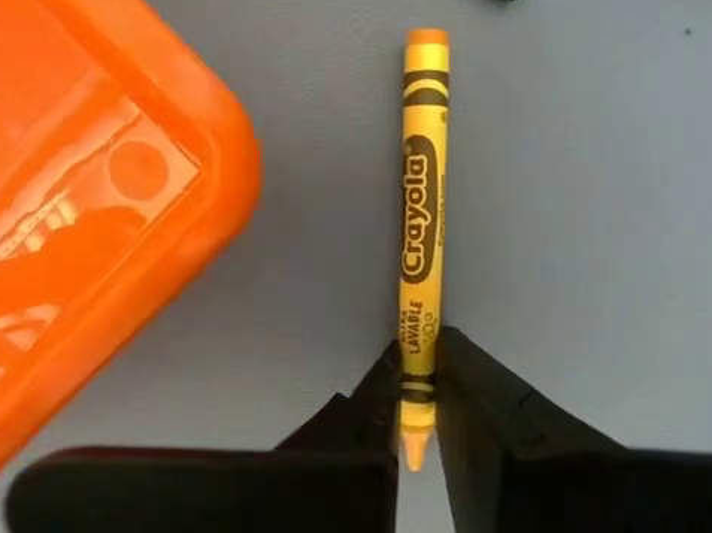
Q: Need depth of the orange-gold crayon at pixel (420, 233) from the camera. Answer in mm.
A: Looks like 95 millimeters.
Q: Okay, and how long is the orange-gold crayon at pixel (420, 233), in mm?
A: About 91 millimeters.
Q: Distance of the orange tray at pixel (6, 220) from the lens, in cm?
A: It's 9.7 centimeters away.
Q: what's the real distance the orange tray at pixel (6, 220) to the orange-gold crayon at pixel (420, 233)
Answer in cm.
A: Estimated: 8.4 centimeters.
